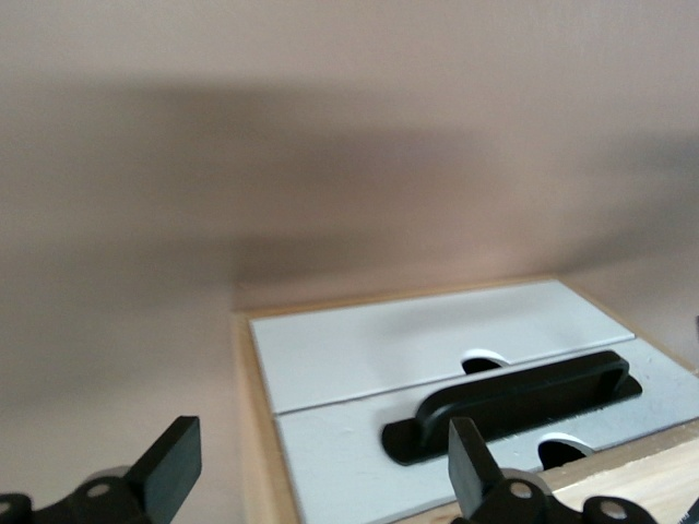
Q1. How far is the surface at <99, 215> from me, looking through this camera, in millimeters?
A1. The surface at <99, 215> sits about 278 mm away.

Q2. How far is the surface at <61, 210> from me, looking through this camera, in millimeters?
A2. The surface at <61, 210> sits about 268 mm away.

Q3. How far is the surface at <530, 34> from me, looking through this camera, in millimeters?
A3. The surface at <530, 34> sits about 323 mm away.

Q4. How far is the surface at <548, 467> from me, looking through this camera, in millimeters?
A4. The surface at <548, 467> sits about 248 mm away.

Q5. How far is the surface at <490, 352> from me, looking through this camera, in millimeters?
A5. The surface at <490, 352> sits about 333 mm away.

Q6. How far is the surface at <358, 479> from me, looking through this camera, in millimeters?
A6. The surface at <358, 479> sits about 228 mm away.

